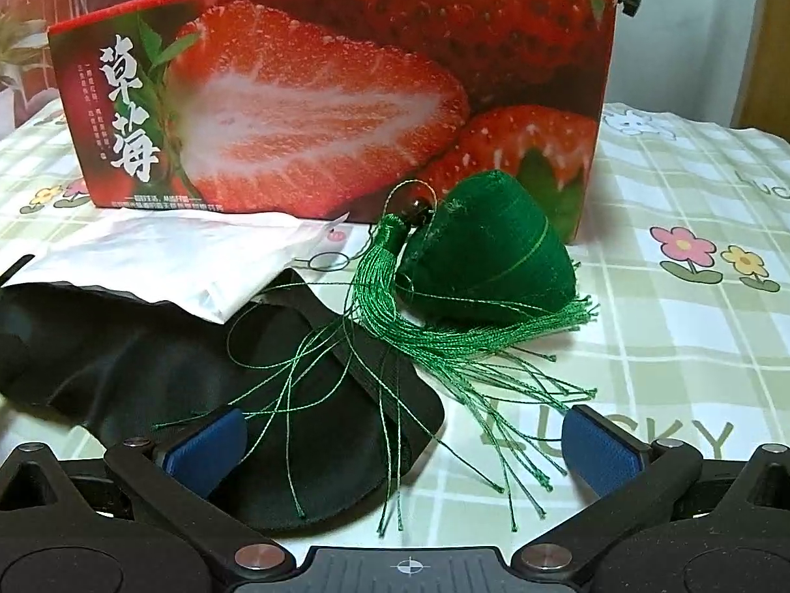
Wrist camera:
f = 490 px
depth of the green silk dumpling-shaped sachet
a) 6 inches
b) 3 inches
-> a)
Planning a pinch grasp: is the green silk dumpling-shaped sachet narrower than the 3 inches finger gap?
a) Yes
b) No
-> a)
